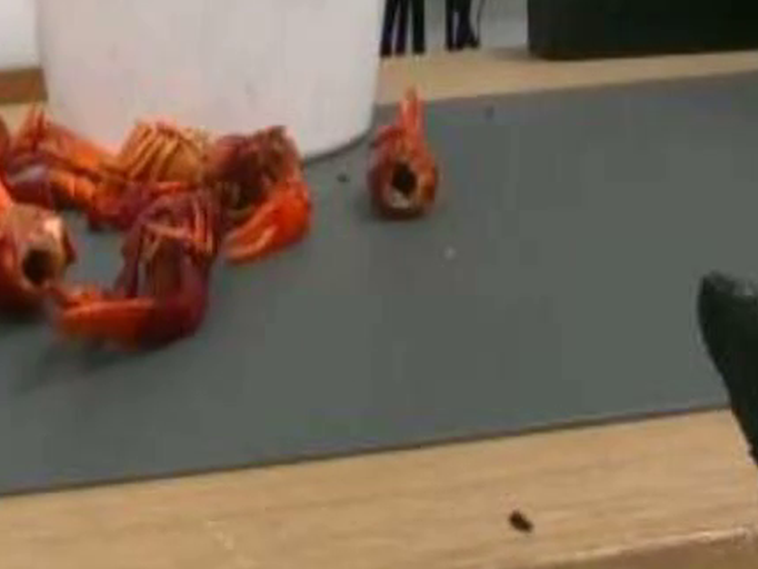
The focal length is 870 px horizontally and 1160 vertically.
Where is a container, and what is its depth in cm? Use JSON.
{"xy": [221, 34], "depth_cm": 41.6}
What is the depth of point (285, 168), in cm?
40.1
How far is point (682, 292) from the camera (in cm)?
27.7
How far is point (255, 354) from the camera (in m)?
0.261
